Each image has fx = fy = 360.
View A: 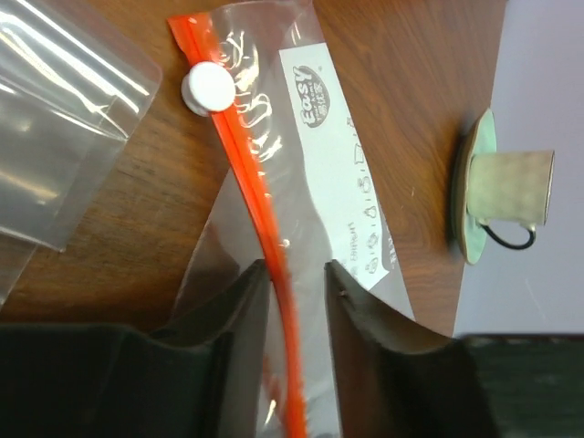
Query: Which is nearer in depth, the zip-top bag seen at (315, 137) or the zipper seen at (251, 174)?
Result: The zipper.
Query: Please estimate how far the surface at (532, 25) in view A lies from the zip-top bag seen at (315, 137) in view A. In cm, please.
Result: 70.9 centimeters.
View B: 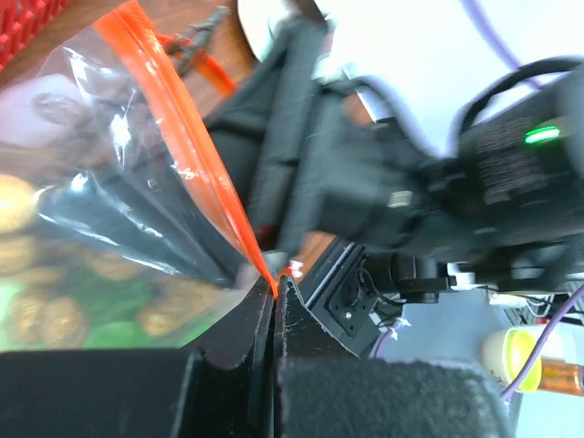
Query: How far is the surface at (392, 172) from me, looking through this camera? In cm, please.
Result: 16.7 centimeters.
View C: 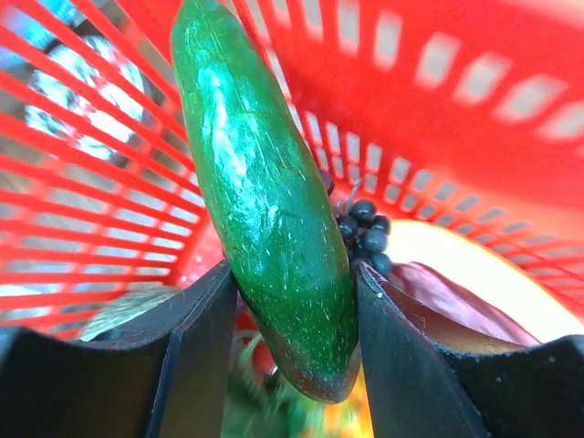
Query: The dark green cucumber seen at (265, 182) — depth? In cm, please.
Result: 11.4 centimeters.
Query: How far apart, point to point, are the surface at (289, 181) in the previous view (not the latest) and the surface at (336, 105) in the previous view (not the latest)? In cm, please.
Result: 3.6 centimeters.
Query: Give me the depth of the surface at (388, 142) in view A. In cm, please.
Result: 26.3 centimeters.
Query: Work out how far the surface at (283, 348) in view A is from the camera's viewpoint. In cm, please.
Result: 16.0 centimeters.
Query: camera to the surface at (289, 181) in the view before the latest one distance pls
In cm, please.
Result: 13.9 centimeters.
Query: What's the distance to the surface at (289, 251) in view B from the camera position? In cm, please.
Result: 14.4 centimeters.
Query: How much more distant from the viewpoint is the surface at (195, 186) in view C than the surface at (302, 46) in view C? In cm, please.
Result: 12.3 centimeters.
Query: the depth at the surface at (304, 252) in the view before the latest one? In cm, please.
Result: 49.3 centimeters.
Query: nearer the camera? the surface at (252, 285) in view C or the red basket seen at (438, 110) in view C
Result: The surface at (252, 285) in view C.
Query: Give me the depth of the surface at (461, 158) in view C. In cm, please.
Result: 17.8 centimeters.
